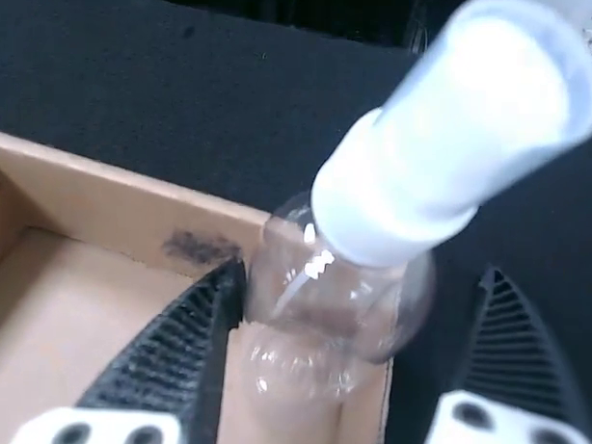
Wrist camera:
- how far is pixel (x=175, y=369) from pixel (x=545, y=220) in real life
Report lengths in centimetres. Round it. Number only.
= 20
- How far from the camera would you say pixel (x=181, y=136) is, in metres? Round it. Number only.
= 0.23
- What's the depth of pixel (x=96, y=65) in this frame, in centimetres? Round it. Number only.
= 25
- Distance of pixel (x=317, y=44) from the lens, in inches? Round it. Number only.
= 11
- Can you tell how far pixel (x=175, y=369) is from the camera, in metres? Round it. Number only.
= 0.09
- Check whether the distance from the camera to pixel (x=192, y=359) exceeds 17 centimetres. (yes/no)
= No
